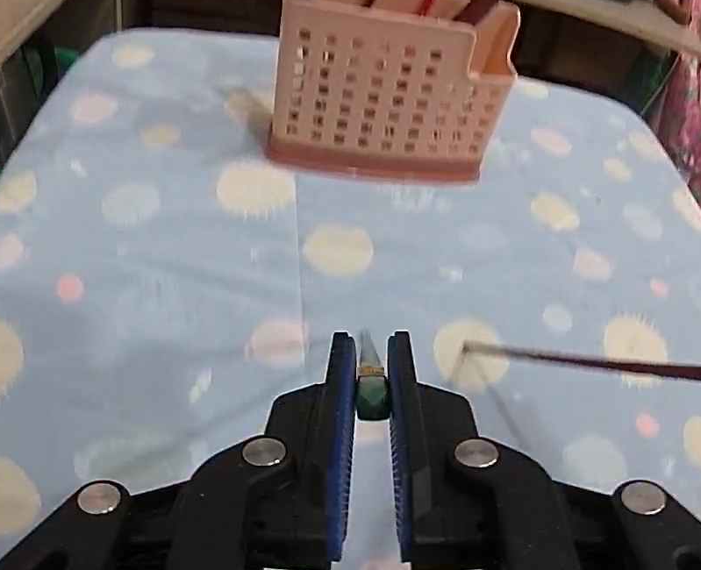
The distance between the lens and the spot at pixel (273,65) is 52.2 cm.
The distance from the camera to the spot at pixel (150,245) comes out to 35.8 cm.
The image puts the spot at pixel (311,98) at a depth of 38.6 cm.
